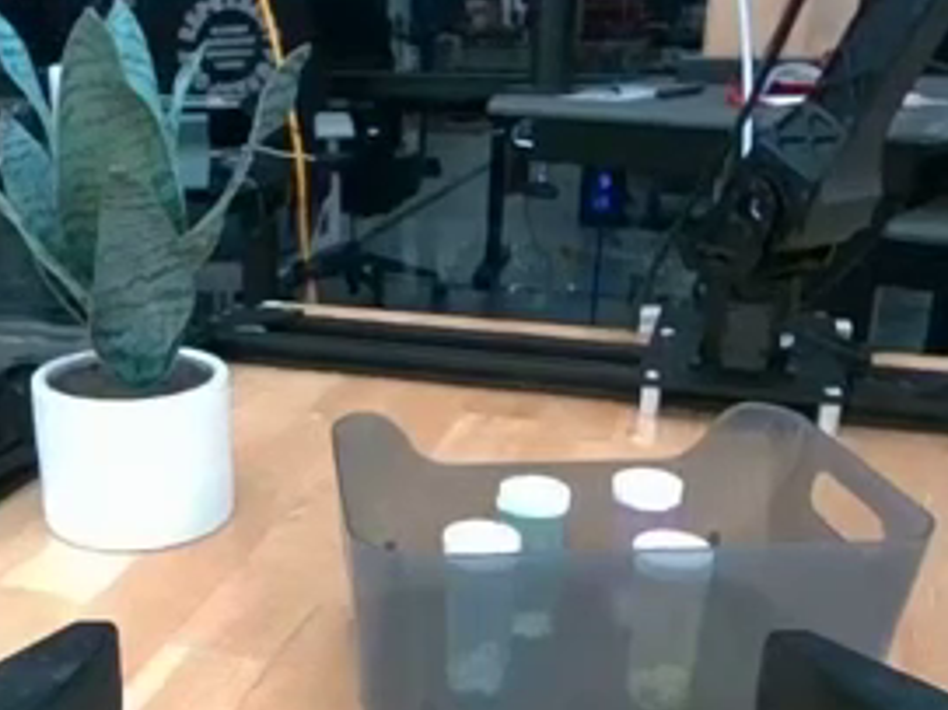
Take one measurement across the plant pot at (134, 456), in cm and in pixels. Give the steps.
Physical span ≈ 9.2 cm
Edges: (41, 455), (230, 447)
Span in pixels = sqrt((230 - 41)^2 + (455 - 447)^2) = 189 px
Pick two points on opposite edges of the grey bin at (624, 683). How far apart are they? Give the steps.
Physical span ≈ 18.6 cm
Edges: (354, 587), (913, 576)
Span in pixels = sqrt((913 - 354)^2 + (587 - 576)^2) = 559 px
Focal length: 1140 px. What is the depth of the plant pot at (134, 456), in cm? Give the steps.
Distance = focal length * physical span / span in pixels = 1140 * 9.2 / 189 = 55.5 cm
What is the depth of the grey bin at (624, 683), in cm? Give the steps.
Distance = focal length * physical span / span in pixels = 1140 * 18.6 / 559 = 37.9 cm
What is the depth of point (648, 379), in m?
0.730
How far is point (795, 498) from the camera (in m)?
0.461
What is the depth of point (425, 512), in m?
0.497
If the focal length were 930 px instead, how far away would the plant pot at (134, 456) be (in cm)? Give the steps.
Distance = focal length * physical span / span in pixels = 930 * 9.2 / 189 = 45.3 cm
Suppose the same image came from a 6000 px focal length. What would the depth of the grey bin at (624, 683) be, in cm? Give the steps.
Distance = focal length * physical span / span in pixels = 6000 * 18.6 / 559 = 199.6 cm
